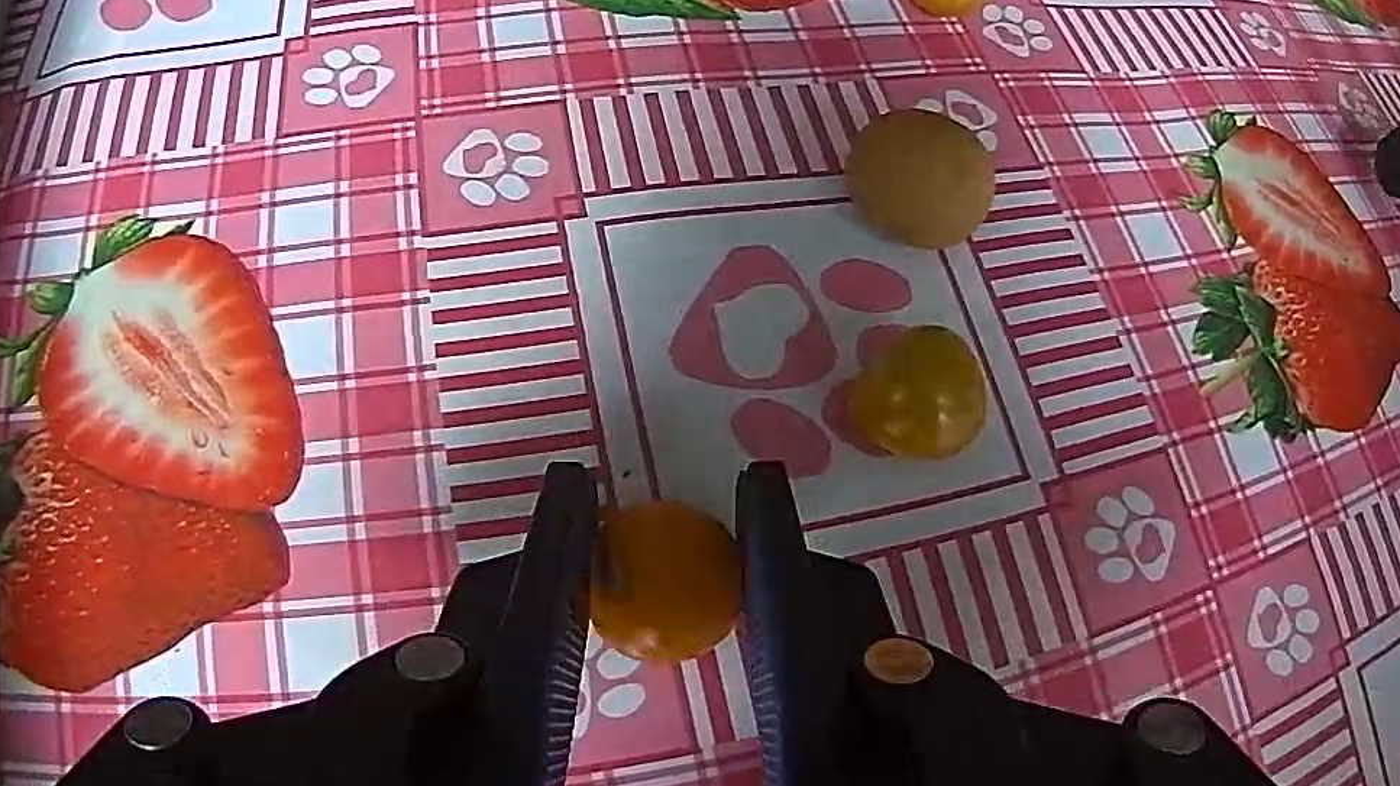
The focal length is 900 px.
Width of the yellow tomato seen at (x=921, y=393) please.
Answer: 0.9in
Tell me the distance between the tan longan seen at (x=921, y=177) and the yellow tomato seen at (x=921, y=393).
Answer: 1.6in
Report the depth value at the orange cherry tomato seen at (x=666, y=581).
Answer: 4.6in
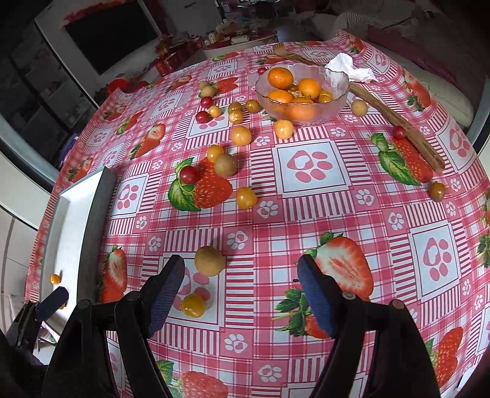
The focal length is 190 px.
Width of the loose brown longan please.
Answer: 1.0in
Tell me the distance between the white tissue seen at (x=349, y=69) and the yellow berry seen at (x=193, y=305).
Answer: 15.3in
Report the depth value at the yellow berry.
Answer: 5.4in
